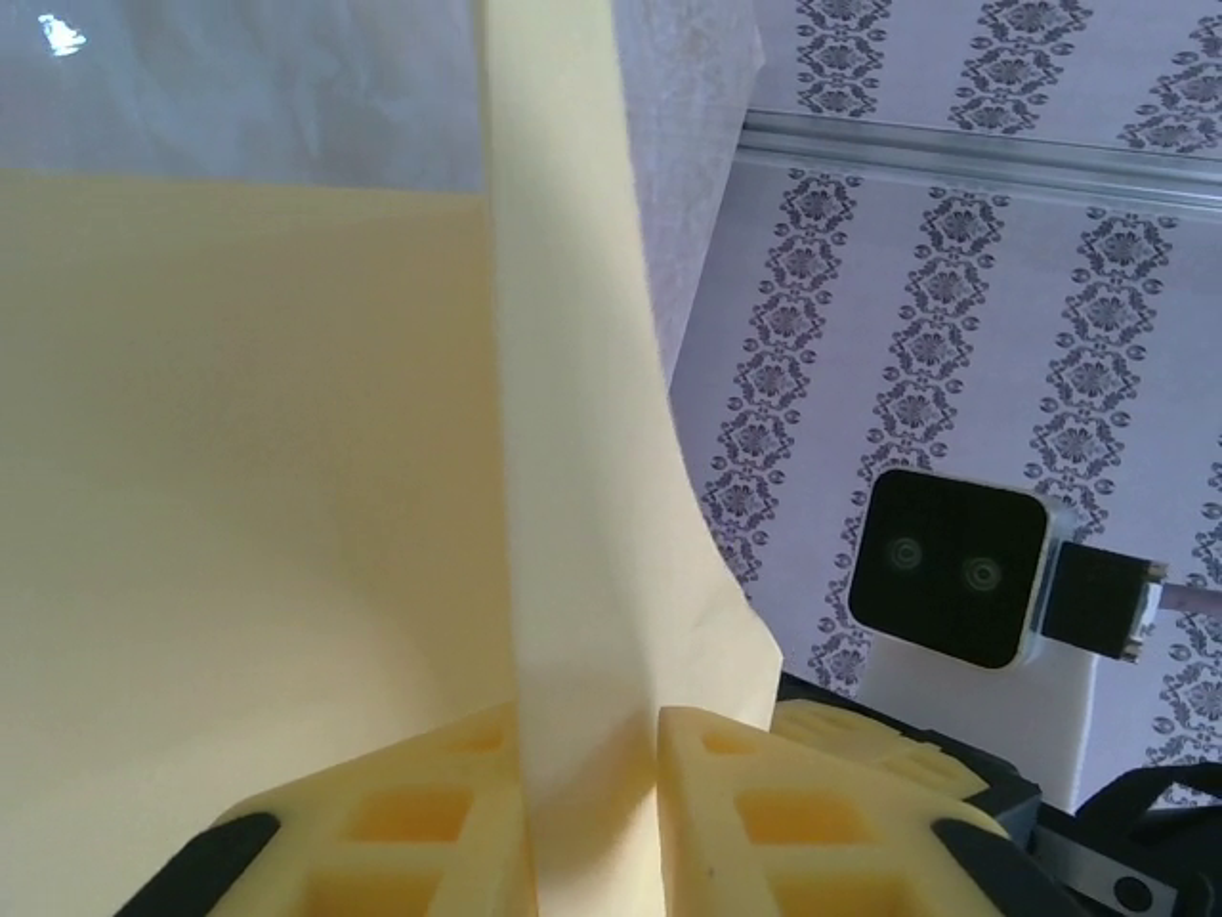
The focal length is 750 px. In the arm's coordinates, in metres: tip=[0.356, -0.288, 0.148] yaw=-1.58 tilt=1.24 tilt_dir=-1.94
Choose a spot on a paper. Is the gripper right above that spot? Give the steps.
Paper: pixel (634, 621)
Spot straight below the gripper: left of the picture
Offset right in the picture ≈ 0.007 m
Offset up in the picture ≈ 0.018 m
Picture right, in the arm's axes = (cos(yaw), sin(yaw)) = (cos(-1.58), sin(-1.58)) = (-0.009, -1.000)
Picture up, in the arm's axes = (-sin(yaw), cos(yaw)) = (1.000, -0.009)
Move = offset right × picture right + offset up × picture up = 0.007 × (-0.009, -1.000) + 0.018 × (1.000, -0.009) = (0.018, -0.007) m
Goal = tip + move = (0.356, -0.288) + (0.018, -0.007) = (0.374, -0.295) m
Length of the move = √(0.018² + (-0.007)²) = 0.019 m
Lined up (within 0.02 m)? 0.019 < 0.02, so yes
